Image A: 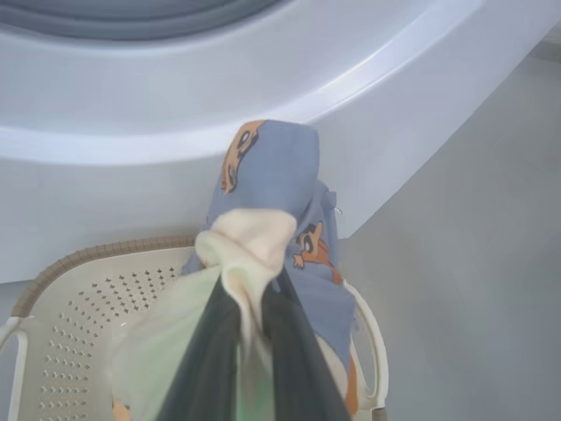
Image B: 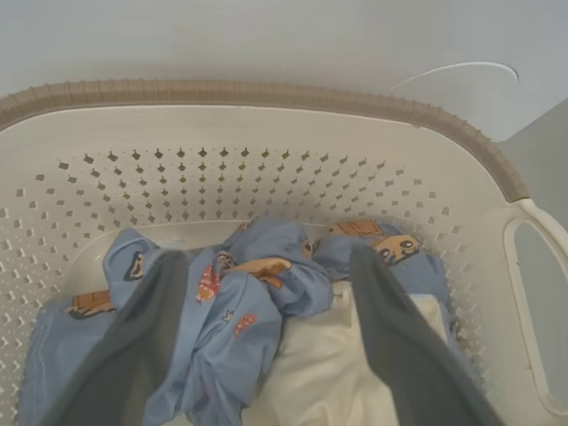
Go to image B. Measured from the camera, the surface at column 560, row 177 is 0.402 meters away.
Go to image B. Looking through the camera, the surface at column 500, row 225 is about 0.231 meters away.
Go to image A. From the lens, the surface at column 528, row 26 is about 0.199 meters away.
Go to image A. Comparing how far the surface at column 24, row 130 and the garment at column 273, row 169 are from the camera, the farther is the surface at column 24, row 130.
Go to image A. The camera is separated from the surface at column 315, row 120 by 0.221 meters.
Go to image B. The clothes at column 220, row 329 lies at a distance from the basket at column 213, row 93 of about 0.119 meters.
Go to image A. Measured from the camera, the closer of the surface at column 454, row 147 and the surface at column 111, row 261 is the surface at column 111, row 261.
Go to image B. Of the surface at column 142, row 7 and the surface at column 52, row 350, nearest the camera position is the surface at column 142, row 7.
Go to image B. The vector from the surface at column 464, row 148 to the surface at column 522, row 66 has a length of 0.086 meters.
